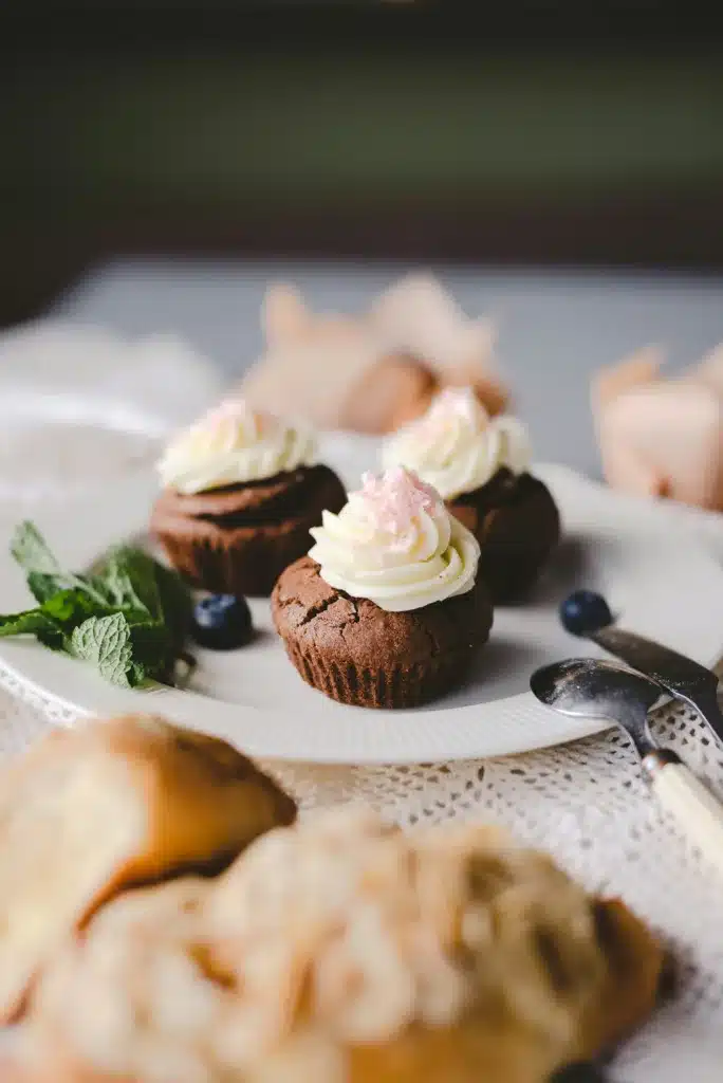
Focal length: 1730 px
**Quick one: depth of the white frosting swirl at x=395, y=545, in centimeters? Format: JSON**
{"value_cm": 54.4}

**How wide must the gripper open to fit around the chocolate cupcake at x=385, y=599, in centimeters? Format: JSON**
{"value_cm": 6.7}

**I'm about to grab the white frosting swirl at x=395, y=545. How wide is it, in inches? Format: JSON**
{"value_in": 2.0}

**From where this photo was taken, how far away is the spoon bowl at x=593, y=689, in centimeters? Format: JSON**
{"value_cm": 50.9}

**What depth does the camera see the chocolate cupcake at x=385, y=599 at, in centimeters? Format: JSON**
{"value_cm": 54.8}

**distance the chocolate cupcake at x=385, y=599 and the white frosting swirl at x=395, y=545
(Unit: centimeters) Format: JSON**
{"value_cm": 1.8}

